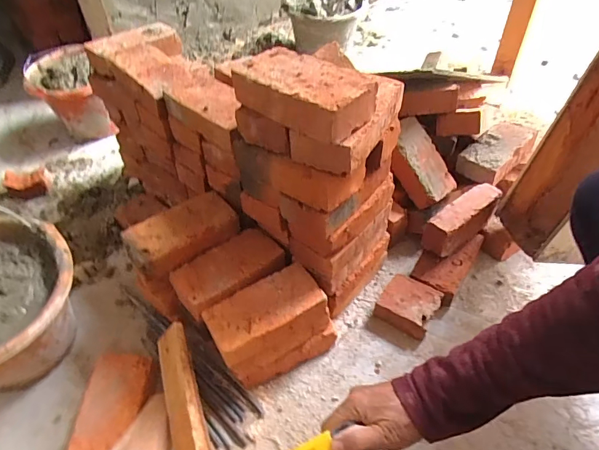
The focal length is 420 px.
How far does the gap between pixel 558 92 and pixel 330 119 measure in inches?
51.36

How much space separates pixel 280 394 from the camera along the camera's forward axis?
1.993 feet

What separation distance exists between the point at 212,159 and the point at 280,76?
0.657 ft

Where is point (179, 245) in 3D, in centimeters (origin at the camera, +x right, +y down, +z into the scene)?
(-17.1, 2.9, 59.2)

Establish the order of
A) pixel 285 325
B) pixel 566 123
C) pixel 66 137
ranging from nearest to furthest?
pixel 285 325 < pixel 566 123 < pixel 66 137

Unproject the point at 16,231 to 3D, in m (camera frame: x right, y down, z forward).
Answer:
(-0.426, 0.009, 0.622)

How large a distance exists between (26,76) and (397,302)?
933 mm

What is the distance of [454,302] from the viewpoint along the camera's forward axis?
70.5cm

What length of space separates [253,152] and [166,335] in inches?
10.92

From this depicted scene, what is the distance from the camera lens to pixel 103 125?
0.997 metres

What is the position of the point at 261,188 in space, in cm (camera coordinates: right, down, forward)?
(-5.1, -4.9, 55.6)

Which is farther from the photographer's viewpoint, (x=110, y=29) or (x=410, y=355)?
(x=110, y=29)

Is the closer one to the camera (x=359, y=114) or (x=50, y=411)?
(x=359, y=114)

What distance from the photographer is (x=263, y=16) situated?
1.355 meters

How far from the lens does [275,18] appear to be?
4.547 feet

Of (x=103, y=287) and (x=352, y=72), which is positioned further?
(x=103, y=287)

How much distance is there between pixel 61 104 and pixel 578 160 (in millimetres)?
1006

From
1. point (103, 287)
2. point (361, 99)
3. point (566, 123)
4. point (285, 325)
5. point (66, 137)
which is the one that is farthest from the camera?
point (66, 137)

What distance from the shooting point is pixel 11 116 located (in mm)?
1098

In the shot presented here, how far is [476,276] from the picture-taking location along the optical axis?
753 millimetres

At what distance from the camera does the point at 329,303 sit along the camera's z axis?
0.631 m

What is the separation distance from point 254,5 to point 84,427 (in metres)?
1.220

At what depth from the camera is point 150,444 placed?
1.614 feet
